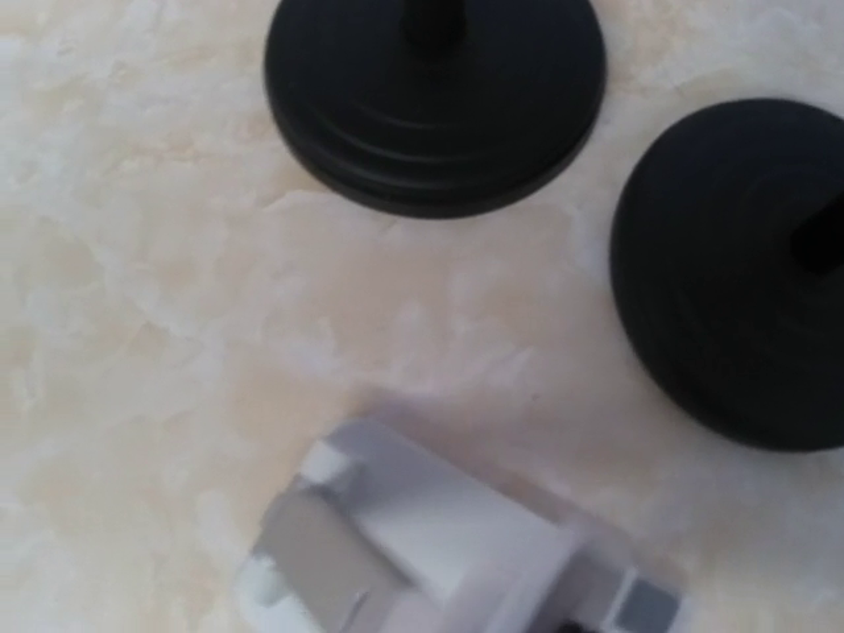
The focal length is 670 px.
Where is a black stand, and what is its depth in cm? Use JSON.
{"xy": [429, 108], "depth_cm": 19.7}
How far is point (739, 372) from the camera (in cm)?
17.5
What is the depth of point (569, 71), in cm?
19.9
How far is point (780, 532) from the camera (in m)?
0.177
